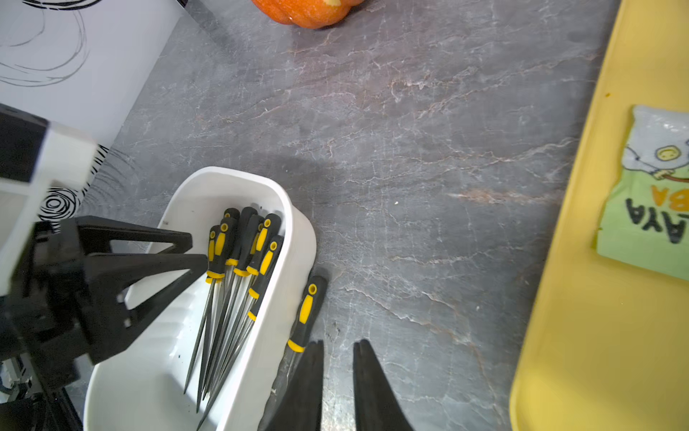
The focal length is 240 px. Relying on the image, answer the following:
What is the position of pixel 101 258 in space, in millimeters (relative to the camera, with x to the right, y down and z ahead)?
(-152, 26, 155)

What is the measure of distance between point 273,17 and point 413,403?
423 millimetres

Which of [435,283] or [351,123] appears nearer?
[435,283]

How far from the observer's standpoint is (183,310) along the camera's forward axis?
276 millimetres

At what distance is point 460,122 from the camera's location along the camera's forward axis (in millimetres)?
217

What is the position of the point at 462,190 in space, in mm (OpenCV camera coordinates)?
(104, -19, 200)

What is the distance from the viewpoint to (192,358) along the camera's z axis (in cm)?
25.5

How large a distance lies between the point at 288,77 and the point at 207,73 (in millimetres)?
202

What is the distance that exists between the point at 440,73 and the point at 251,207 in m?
0.238

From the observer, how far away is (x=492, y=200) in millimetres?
188

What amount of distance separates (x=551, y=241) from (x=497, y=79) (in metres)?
0.139

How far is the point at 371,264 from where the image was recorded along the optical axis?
0.213 metres

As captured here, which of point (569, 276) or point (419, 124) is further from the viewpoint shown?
point (419, 124)

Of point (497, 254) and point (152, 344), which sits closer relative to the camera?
point (497, 254)

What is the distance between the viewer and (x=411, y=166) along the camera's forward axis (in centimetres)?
22.4

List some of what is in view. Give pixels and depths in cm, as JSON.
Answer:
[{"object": "yellow tray", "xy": [596, 336], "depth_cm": 14.2}]

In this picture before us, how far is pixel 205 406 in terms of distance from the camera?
0.769 feet

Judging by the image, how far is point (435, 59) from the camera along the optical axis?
0.811ft
